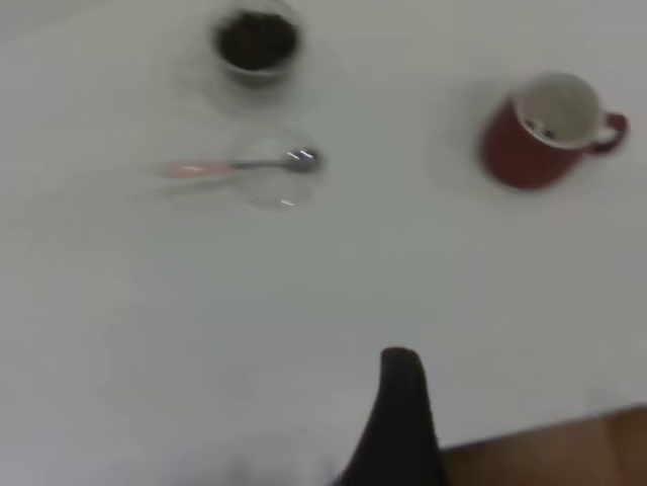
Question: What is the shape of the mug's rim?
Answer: Round.

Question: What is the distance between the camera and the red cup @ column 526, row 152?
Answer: 21.3 in

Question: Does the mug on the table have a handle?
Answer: Yes, it does.

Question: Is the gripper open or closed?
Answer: It cannot be determined from this view.

